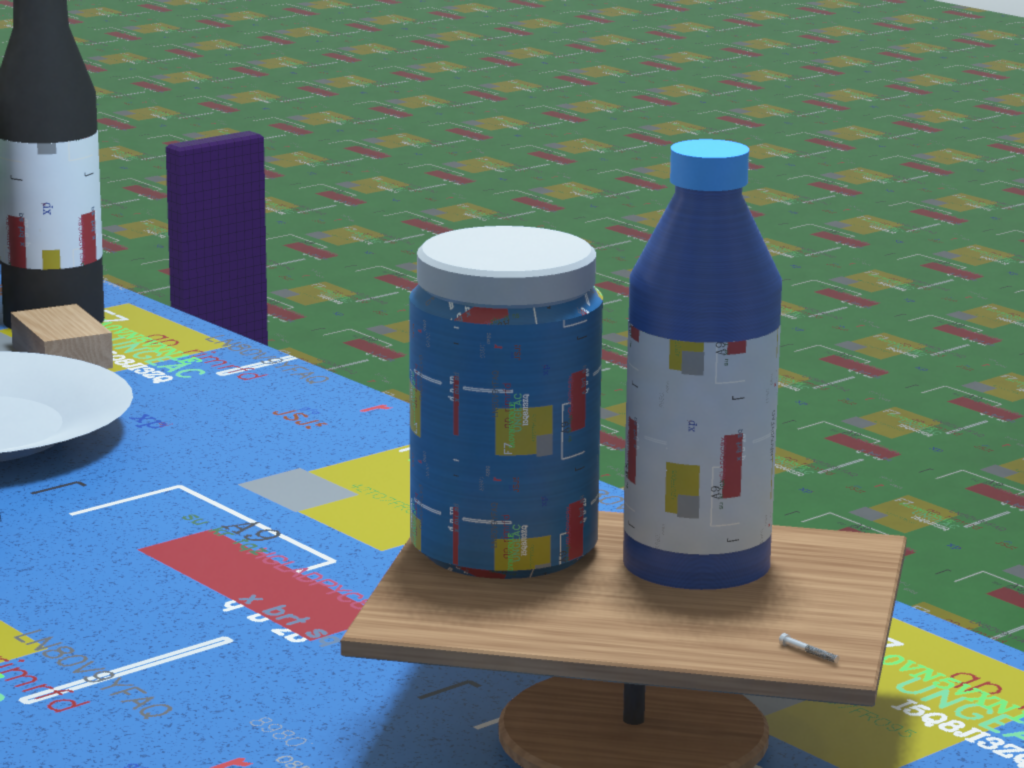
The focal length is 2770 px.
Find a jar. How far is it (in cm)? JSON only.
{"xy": [505, 401], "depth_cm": 106.8}
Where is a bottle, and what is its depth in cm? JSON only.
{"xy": [702, 382], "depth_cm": 106.2}
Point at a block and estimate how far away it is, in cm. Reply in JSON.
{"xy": [62, 334], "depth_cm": 155.6}
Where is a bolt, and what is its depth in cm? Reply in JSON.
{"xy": [807, 648], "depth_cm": 102.8}
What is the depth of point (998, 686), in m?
1.166
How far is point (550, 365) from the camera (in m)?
1.068
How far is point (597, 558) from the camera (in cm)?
111.9
